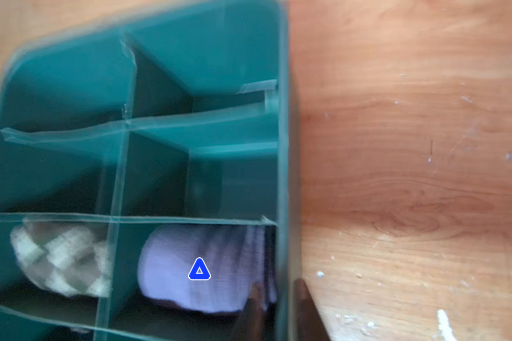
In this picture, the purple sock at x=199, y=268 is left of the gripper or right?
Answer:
left
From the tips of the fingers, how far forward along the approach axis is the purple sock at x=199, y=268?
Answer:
about 0.027 m
